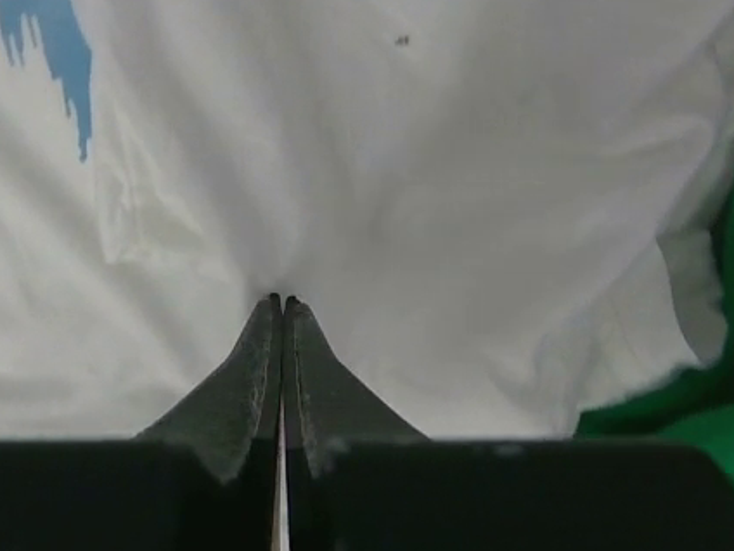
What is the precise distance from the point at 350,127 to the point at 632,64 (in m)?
0.061

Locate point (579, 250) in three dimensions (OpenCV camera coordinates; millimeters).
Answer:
(48, -6, 161)

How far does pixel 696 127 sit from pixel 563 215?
0.109 ft

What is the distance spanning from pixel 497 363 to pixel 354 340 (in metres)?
0.039

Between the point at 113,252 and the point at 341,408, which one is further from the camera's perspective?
the point at 113,252

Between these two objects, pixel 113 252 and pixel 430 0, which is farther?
pixel 113 252

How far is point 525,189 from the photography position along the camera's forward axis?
0.161 meters

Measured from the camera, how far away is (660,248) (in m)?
0.176

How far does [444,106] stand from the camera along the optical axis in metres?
0.154

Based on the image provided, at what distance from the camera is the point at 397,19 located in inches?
5.64

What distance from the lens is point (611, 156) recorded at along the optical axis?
0.150m

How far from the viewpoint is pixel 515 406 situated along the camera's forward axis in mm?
187

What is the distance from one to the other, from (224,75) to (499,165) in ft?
0.220

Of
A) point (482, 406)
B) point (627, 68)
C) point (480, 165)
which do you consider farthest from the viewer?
point (482, 406)

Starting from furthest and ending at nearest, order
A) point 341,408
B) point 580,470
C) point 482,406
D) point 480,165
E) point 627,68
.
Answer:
point 482,406 → point 480,165 → point 627,68 → point 341,408 → point 580,470

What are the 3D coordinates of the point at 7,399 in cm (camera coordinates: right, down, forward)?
(-11.1, 3.9, 20.2)

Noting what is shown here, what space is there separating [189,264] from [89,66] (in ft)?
0.184

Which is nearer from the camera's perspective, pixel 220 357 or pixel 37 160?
pixel 37 160

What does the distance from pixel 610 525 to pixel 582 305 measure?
140 millimetres

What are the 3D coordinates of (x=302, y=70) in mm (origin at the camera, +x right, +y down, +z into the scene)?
(-15, -47, 151)

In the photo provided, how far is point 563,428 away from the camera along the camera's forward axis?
7.35 inches

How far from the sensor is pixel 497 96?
0.494 feet

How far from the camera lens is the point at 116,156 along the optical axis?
0.526 feet
